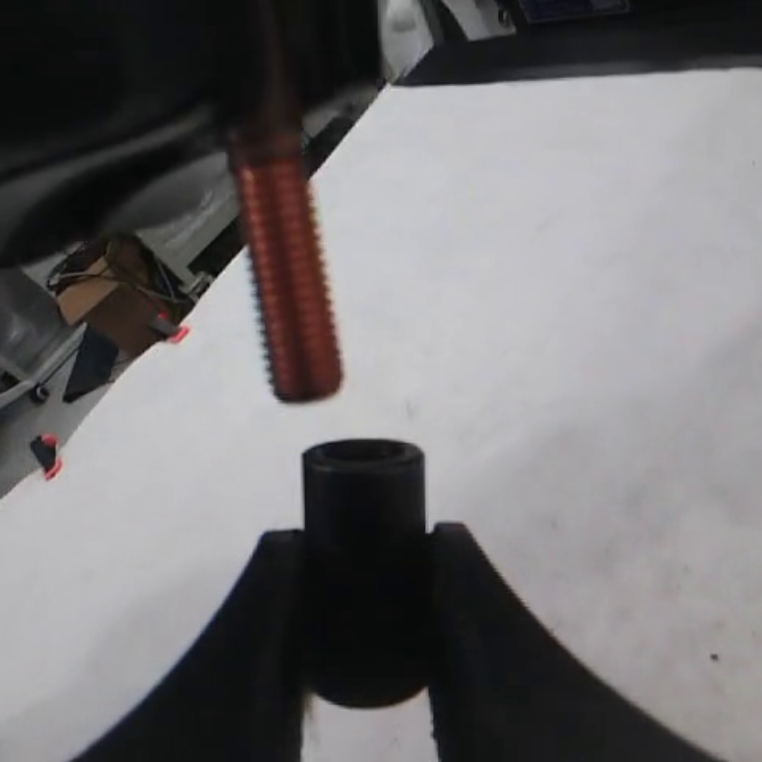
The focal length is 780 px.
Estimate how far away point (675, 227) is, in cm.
42.6
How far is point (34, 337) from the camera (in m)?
3.313
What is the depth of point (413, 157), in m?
0.649
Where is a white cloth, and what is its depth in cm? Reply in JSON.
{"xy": [597, 277], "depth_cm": 43.4}
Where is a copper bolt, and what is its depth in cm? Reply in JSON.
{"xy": [280, 223], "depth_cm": 9.7}
